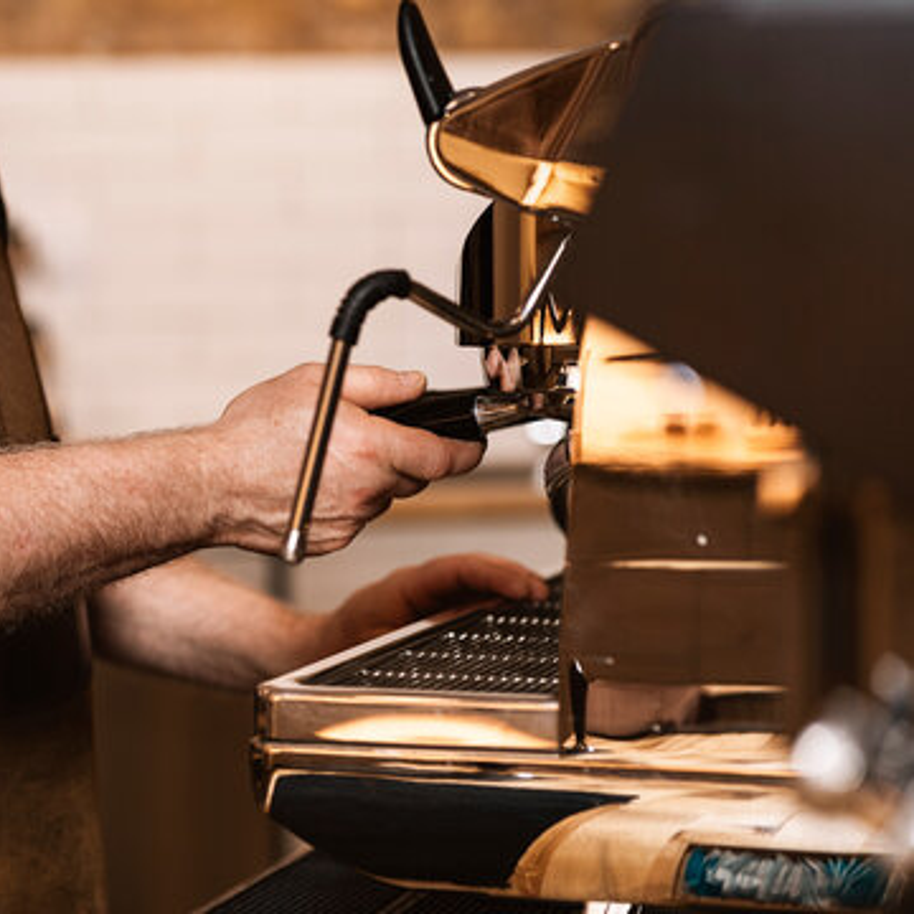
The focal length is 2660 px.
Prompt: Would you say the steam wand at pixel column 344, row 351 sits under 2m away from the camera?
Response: Yes

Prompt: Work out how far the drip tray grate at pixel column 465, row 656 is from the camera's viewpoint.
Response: ~1.67m

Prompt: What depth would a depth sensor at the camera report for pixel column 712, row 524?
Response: ~1.37m

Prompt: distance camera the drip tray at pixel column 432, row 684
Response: ~1.54m

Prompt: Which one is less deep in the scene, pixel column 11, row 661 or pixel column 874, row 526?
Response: Pixel column 874, row 526

